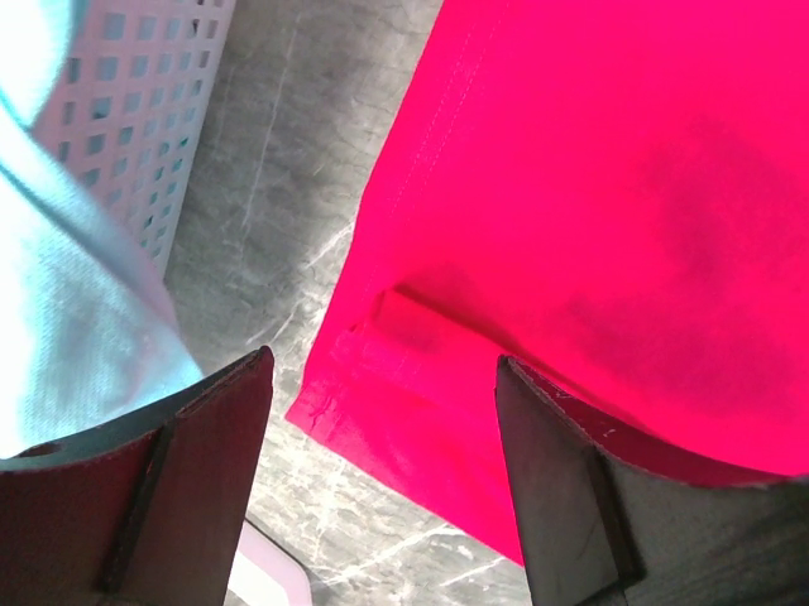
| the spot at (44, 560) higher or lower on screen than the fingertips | lower |
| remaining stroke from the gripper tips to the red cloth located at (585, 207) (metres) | 0.054 |
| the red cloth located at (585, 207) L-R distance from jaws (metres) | 0.068 to the right |
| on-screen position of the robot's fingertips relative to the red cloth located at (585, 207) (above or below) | below |
